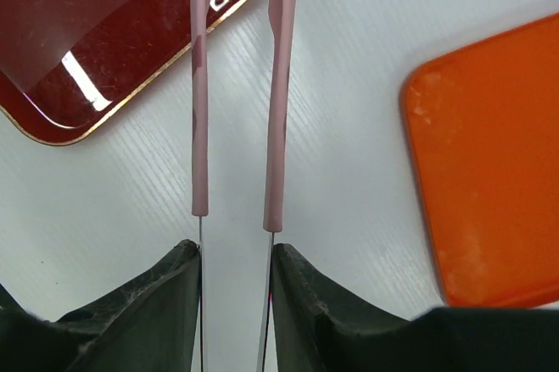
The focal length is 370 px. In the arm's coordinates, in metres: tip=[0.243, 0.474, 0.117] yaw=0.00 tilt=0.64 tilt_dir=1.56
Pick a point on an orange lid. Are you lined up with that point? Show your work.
Orange lid: pixel (502, 101)
Spot straight below the gripper: (236, 194)
Offset right in the image ≈ 0.168 m
Offset up in the image ≈ 0.061 m
Image right, in the arm's axes = (cos(yaw), sin(yaw)) = (cos(0.00), sin(0.00)) = (1.000, 0.000)
Image up, in the arm's axes = (-sin(yaw), cos(yaw)) = (0.000, 1.000)
Move = offset right × image right + offset up × image up = 0.168 × (1.000, 0.000) + 0.061 × (0.000, 1.000) = (0.168, 0.061) m
Target = tip + move = (0.243, 0.474) + (0.168, 0.061) = (0.411, 0.535) m
Length of the move = √(0.168² + 0.061²) = 0.179 m
Lined up (within 0.02 m)? 0.179 ≥ 0.02, so no
